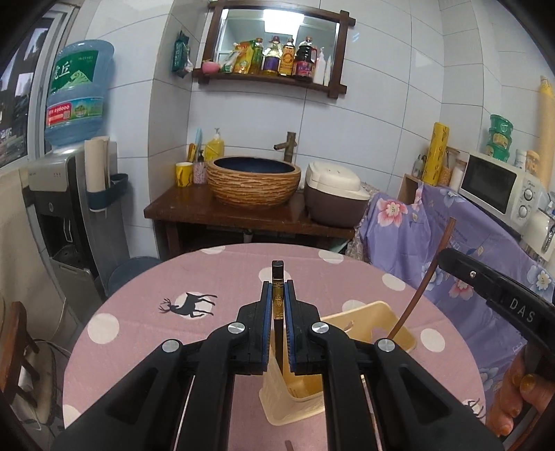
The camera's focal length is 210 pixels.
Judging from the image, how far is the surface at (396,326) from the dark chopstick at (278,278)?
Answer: around 15.0 centimeters
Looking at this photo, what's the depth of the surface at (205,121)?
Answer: around 94.3 centimeters
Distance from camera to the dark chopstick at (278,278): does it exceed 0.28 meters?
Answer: no
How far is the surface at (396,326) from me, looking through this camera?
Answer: around 17.8 centimeters
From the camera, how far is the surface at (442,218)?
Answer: around 79.1 centimeters
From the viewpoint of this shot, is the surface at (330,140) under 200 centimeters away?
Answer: yes
